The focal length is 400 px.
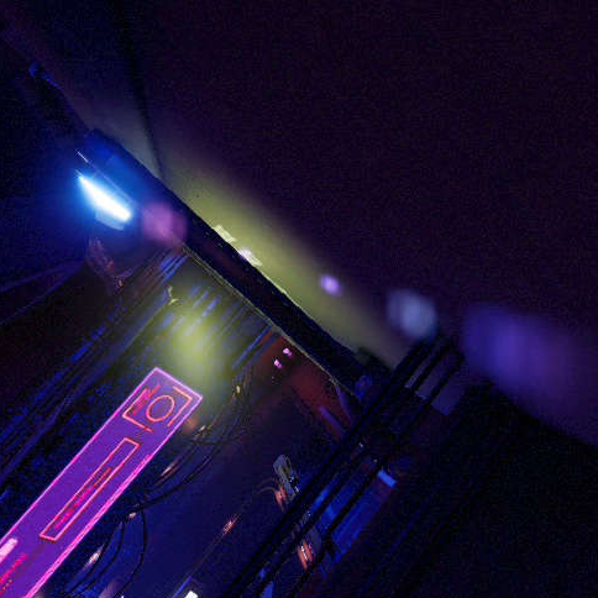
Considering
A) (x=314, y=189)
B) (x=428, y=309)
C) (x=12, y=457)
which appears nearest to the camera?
(x=314, y=189)

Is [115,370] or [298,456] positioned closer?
[115,370]

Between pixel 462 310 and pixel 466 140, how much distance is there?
147cm

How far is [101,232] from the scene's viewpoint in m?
15.9

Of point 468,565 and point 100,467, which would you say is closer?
point 468,565

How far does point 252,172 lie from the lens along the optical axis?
3.18 meters

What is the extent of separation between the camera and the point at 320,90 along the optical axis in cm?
158

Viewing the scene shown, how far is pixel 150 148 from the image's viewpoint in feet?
18.2

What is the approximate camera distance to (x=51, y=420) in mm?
10860

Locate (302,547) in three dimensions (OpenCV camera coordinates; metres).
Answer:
(0.12, 14.25, 24.17)

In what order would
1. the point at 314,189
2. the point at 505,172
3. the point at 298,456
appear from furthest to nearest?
the point at 298,456 → the point at 314,189 → the point at 505,172

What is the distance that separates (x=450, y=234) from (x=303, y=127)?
35.0 inches

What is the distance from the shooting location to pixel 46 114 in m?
14.3

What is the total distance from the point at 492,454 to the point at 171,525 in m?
40.8

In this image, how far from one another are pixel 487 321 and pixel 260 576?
28.4 metres

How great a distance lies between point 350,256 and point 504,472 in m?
2.16

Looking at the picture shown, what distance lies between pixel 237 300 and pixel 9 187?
1576cm

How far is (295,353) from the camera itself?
41992 mm

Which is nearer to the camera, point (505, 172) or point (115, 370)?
point (505, 172)

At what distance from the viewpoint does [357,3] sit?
1090 millimetres

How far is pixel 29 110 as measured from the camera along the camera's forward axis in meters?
1.85

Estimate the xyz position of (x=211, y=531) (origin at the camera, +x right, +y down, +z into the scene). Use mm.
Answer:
(-6919, 18144, 32470)

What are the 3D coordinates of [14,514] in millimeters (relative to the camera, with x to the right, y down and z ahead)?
(-10141, 7598, 14301)
